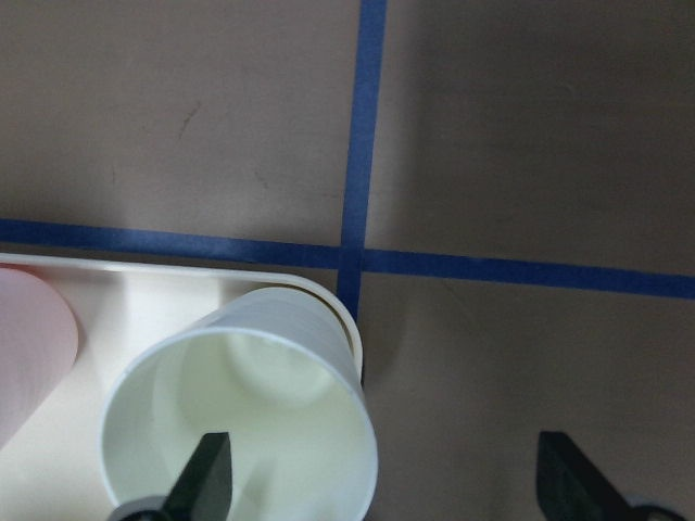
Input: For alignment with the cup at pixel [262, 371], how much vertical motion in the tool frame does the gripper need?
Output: Shift 0.3 cm up to line up.
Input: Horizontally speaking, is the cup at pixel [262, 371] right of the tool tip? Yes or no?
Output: No.
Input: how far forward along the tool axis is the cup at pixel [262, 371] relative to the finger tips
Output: Around 6.1 cm to go.
